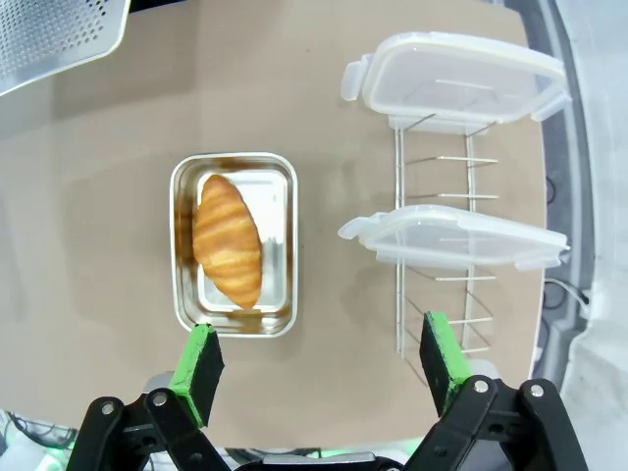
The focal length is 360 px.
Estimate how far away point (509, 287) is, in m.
0.42
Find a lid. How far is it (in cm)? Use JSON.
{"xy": [456, 78], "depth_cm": 27.9}
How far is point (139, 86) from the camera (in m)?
0.37
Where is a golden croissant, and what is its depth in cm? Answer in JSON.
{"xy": [226, 239], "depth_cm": 34.9}
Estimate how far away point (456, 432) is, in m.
0.07
